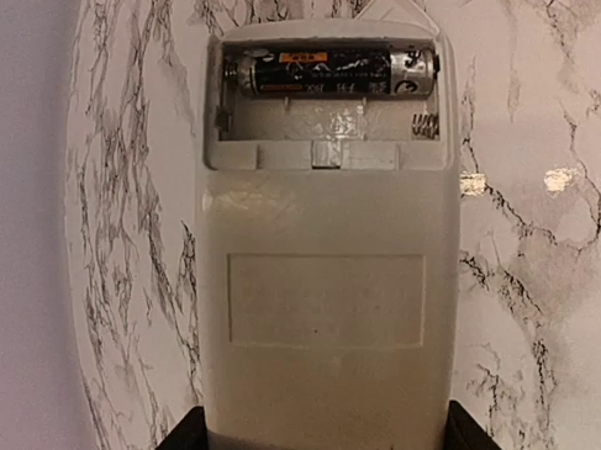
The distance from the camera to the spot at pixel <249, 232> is 3.2 in.
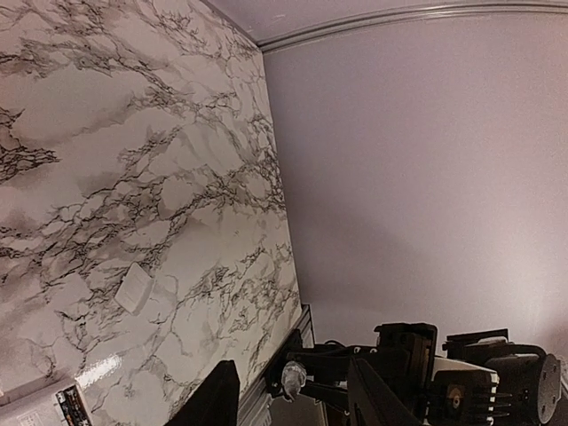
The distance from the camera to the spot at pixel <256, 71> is 25.7 in.
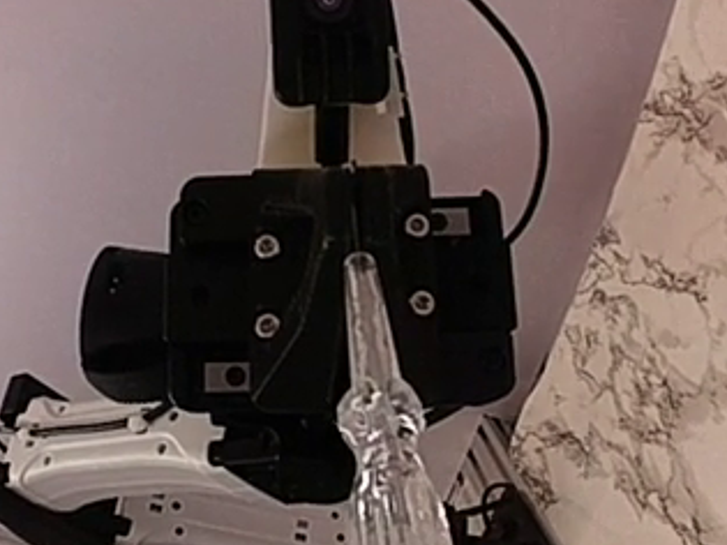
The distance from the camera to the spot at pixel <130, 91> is 26.2 in.
